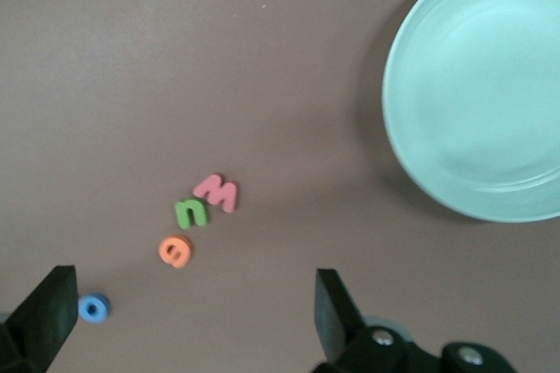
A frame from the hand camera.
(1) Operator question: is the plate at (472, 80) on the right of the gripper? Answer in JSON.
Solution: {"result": true}
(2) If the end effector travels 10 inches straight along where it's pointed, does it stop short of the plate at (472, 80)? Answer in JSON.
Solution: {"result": false}
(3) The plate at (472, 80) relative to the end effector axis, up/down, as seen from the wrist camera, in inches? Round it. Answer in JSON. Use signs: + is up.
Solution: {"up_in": 3}
